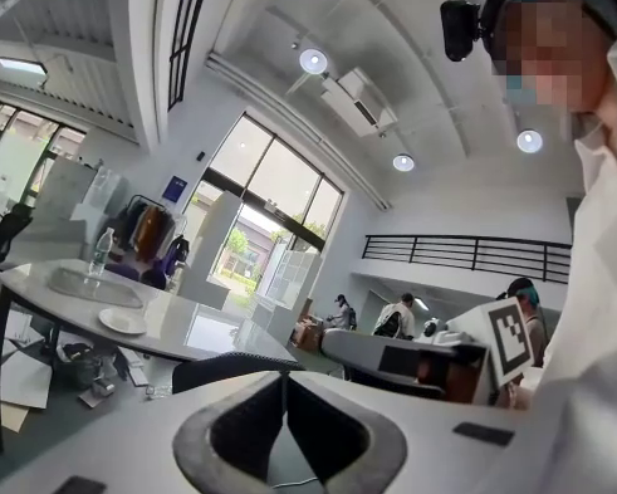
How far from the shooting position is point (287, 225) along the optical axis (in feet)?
15.316

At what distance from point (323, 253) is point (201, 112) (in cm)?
442.6

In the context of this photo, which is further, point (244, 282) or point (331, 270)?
point (331, 270)

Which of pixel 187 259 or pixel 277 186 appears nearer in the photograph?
pixel 187 259

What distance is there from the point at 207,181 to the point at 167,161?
2.958ft

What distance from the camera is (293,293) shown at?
346.3 centimetres

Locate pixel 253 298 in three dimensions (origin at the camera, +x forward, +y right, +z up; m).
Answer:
(3.890, -1.202, -1.121)

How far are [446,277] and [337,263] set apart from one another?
2.724m

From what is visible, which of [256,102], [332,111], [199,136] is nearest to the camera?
[199,136]

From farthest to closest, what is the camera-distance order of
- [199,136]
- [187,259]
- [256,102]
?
[256,102] > [199,136] > [187,259]

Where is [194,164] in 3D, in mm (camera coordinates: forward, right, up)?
(3191, -2156, 1694)

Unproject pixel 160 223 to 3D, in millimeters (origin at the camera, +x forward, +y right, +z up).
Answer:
(2570, -2411, 472)

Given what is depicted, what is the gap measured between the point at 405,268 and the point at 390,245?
0.957 meters

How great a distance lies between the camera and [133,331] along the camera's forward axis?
0.349m

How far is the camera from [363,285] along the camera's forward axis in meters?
5.945

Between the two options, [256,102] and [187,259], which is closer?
[187,259]

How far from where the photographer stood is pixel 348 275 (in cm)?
552.1

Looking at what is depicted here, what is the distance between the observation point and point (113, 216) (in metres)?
2.213

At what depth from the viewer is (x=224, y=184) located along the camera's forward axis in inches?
148.48

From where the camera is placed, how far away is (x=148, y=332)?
409 mm

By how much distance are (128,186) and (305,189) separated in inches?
160.78

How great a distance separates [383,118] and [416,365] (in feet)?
16.453

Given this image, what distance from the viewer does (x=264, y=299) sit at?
3540 mm
